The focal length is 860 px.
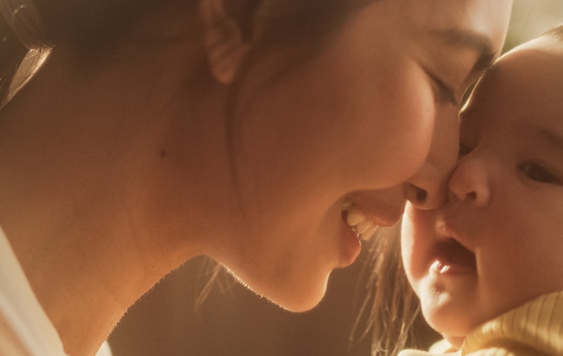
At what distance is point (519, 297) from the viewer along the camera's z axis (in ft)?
3.13

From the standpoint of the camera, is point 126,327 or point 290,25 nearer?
point 290,25

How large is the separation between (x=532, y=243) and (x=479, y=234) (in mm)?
58

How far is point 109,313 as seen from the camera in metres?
0.96

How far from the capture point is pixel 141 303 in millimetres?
1750

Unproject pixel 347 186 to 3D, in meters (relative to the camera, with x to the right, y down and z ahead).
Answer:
(0.07, 0.01, 0.93)

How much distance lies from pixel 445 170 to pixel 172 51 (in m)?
0.34

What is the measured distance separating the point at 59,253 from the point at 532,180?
523 millimetres

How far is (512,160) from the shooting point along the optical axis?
989 millimetres

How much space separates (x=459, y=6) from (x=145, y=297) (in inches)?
41.6

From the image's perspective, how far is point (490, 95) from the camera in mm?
1050

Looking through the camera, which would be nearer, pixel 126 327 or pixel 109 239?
pixel 109 239

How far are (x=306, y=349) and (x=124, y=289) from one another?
86 cm

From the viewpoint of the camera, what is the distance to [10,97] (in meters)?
0.95

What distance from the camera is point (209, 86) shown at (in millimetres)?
902

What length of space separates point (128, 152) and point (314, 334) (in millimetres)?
964

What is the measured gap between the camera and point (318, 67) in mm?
866

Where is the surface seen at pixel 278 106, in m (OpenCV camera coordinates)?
(0.00, -0.07, 0.88)

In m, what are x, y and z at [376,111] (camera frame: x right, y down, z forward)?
(0.10, -0.07, 0.88)

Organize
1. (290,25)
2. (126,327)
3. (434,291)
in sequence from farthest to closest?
(126,327)
(434,291)
(290,25)

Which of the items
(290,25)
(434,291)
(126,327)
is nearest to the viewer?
(290,25)

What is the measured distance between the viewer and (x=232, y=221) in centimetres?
96

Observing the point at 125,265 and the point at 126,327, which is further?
the point at 126,327
